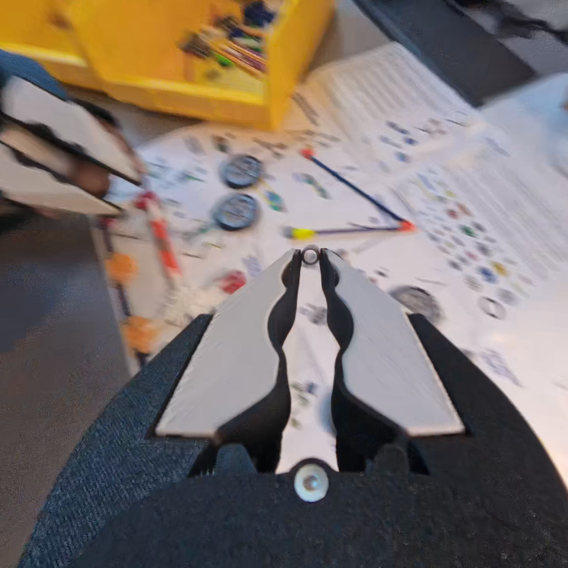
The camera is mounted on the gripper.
Q1. quick q: the point at (378, 292) farther from cam than the point at (116, 233)? Answer yes or no.
A1. no

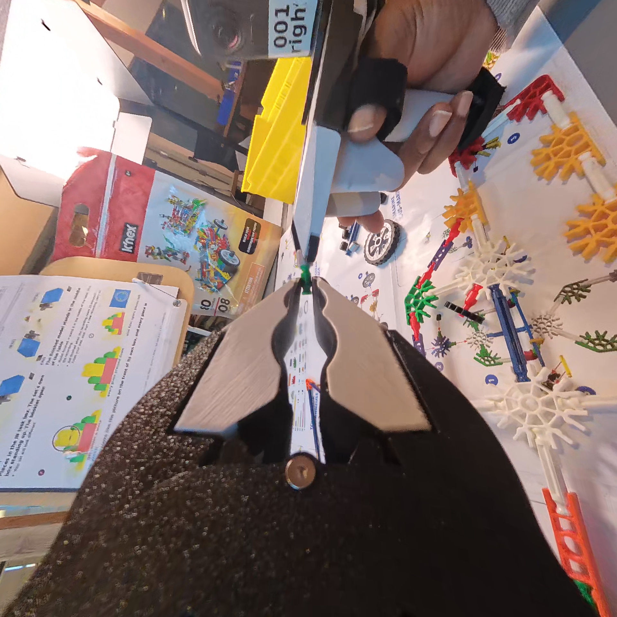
Q2. quick q: the red box near (160, 223) farther from cam than the short green rod near (305, 274)? Answer yes or no.
A2. yes

